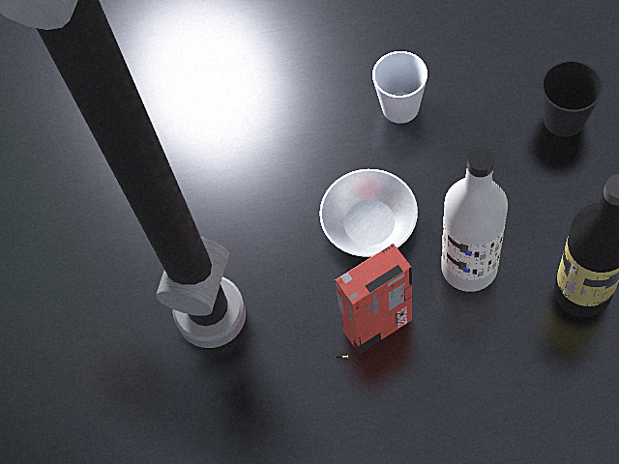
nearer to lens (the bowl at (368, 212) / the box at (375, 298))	box
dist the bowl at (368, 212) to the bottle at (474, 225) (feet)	0.9
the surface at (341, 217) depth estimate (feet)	5.2
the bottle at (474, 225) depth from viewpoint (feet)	4.4
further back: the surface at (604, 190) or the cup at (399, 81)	cup at (399, 81)
